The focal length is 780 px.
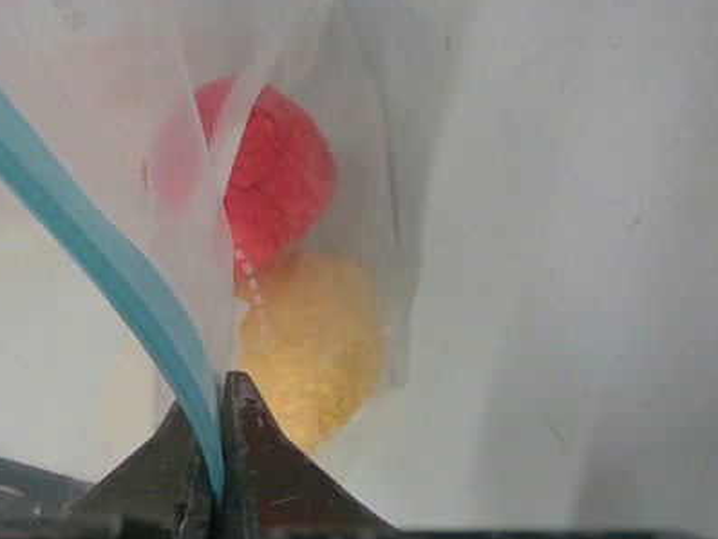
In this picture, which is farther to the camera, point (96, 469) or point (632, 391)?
point (96, 469)

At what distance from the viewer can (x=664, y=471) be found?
34.6 centimetres

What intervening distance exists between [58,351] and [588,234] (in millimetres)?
245

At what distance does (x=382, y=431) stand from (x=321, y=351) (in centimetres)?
8.0

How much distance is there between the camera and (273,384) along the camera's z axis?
293 millimetres

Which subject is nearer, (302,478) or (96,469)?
(302,478)

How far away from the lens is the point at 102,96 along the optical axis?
0.343 m

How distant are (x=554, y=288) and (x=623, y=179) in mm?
50

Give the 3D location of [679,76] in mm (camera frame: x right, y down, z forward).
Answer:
(120, -74, 326)

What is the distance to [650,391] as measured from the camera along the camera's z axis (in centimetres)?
34.2

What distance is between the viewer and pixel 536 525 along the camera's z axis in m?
0.354

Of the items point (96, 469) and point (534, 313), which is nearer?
point (534, 313)

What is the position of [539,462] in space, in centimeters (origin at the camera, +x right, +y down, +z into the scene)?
(7.6, 8.3, 35.0)

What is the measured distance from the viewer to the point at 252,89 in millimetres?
324

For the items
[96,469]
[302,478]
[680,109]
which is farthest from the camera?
[96,469]

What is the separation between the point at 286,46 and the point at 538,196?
0.121 metres

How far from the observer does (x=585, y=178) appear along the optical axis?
1.094 ft

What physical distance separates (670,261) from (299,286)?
150 mm

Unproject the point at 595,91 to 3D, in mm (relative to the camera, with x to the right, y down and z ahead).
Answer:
(91, -70, 329)

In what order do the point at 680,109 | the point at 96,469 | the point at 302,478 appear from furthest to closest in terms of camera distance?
the point at 96,469 → the point at 680,109 → the point at 302,478

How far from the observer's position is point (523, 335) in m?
0.343

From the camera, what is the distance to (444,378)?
348mm
